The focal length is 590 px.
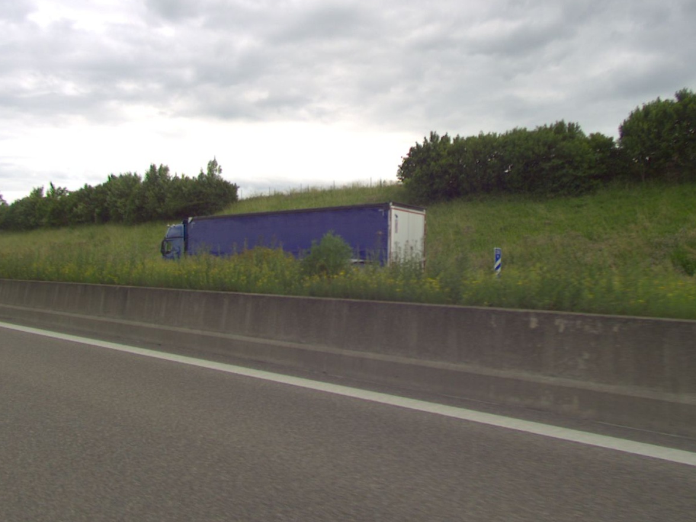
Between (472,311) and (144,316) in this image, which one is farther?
(144,316)

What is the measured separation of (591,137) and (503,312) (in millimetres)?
38043

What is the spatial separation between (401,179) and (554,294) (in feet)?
148

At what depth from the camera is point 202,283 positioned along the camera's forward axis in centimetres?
987

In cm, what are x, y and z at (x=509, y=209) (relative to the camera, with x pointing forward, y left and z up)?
(4177, -1137, 354)

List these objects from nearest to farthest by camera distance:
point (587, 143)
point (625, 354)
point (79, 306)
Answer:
1. point (625, 354)
2. point (79, 306)
3. point (587, 143)

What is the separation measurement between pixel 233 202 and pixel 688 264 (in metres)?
50.4

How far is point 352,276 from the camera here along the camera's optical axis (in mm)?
8553

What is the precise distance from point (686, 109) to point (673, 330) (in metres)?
37.7

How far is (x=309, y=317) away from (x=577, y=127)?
40.6 meters

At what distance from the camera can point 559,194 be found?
4179cm

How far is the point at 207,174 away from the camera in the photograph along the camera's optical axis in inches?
2689

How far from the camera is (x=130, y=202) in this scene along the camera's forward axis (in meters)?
75.7

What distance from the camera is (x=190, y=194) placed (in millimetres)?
69128

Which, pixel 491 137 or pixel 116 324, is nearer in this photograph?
pixel 116 324

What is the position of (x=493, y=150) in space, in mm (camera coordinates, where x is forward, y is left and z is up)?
(44830, -10996, 8174)

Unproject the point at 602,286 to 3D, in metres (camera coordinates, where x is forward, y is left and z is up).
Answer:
(6.43, -2.74, -0.26)

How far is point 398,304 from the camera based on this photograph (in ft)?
22.3

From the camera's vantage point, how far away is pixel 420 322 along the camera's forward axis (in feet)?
21.6

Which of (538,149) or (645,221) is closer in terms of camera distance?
(645,221)

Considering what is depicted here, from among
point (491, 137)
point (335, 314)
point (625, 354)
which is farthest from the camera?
point (491, 137)

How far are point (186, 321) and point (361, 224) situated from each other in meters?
15.4

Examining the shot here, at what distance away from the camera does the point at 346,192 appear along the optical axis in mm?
59510
